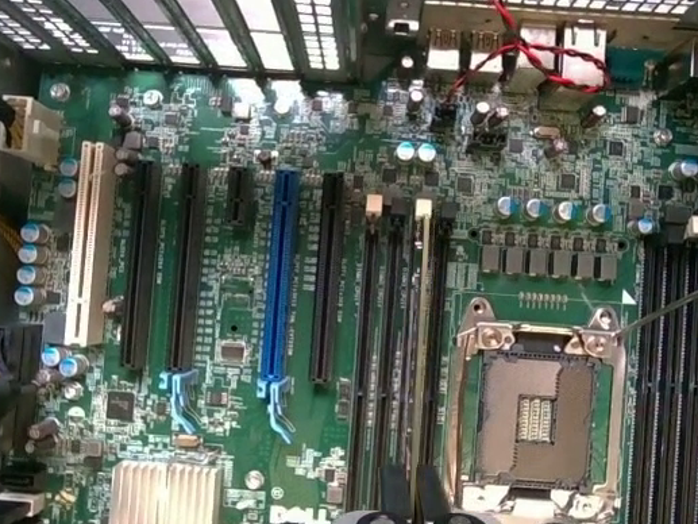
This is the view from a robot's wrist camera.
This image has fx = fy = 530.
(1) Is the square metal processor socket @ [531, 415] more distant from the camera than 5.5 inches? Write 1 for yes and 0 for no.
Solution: 1
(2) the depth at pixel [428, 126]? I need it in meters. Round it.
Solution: 0.24 meters.
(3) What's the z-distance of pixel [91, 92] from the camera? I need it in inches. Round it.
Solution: 10 inches.
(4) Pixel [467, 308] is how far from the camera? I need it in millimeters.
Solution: 233 millimeters.
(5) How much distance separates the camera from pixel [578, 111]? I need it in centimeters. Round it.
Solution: 24 centimeters.
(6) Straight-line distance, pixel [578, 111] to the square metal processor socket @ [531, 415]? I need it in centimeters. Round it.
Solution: 14 centimeters.
